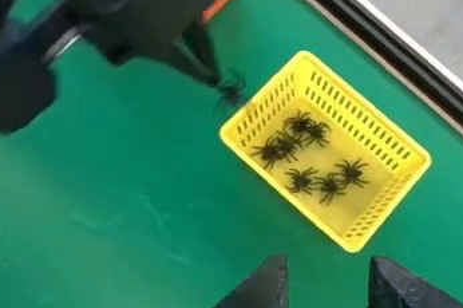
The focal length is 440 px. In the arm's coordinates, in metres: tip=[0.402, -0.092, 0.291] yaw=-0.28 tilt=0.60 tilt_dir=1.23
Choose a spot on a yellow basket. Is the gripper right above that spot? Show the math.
Yellow basket: pixel (304, 89)
Where the gripper would land: (296, 304)
Error right in the image ≈ 0.006 m
Error up in the image ≈ 0.204 m
Image right, in the arm's axes = (cos(yaw), sin(yaw)) = (cos(-0.28), sin(-0.28)) = (0.961, -0.276)
Image up, in the arm's axes = (-sin(yaw), cos(yaw)) = (0.276, 0.961)
Move = error right × image right + error up × image up = 0.006 × (0.961, -0.276) + 0.204 × (0.276, 0.961) = (0.062, 0.194) m
Target = tip + move = (0.402, -0.092) + (0.062, 0.194) = (0.464, 0.102) m
Distance to move = √(0.062² + 0.194²) = 0.204 m
Lined up (within 0.02 m)? 0.204 ≥ 0.02, so no
